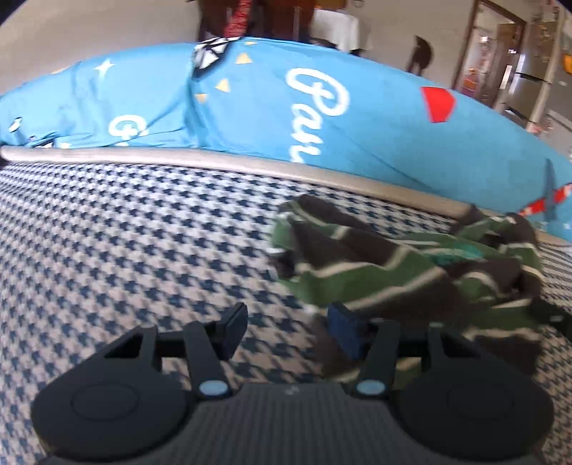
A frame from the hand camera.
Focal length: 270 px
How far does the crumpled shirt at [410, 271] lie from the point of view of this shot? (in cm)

I'd say 18.6 cm.

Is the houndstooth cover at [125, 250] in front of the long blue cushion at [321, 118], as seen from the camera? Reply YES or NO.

YES

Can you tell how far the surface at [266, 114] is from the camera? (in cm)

33.0 cm or so.

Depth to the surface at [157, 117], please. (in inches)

13.2 in from the camera.

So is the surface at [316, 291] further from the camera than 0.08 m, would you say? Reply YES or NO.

YES

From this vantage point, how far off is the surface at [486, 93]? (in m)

Roughly 2.763 m from the viewpoint.

